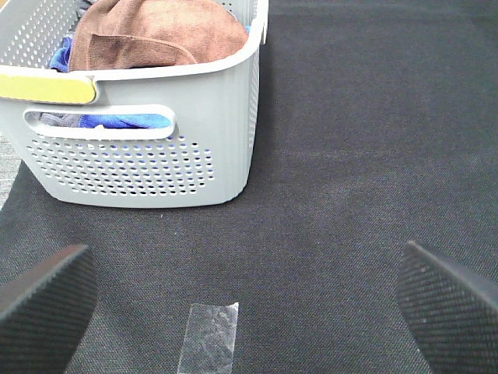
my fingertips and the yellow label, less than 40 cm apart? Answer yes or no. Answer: yes
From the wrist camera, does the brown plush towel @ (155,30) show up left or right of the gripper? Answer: Hmm, left.
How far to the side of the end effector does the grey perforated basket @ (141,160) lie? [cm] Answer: Estimate: 9.2 cm left.
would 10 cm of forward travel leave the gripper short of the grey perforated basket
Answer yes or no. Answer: yes
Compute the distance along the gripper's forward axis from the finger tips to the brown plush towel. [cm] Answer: Around 38.7 cm to go.
